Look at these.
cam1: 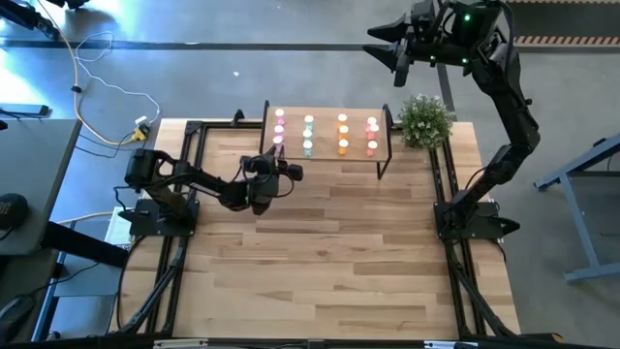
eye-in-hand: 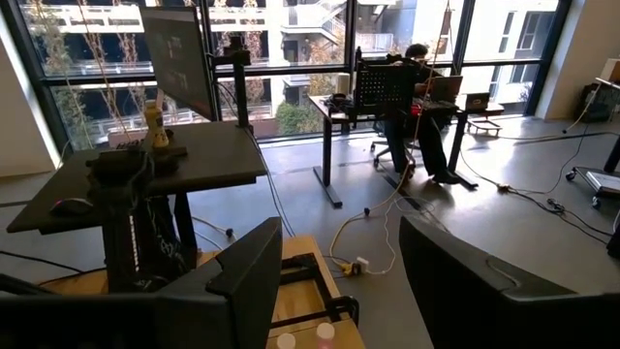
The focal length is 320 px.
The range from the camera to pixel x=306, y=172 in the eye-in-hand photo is 3.29 m.
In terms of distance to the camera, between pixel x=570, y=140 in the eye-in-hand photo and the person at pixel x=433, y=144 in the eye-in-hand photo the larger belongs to pixel x=570, y=140 in the eye-in-hand photo.
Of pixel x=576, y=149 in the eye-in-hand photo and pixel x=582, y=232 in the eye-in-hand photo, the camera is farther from pixel x=576, y=149 in the eye-in-hand photo.
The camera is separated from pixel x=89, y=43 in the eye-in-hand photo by 3.01 m.
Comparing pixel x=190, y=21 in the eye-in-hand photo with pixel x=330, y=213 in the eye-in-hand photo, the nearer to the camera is pixel x=190, y=21 in the eye-in-hand photo.
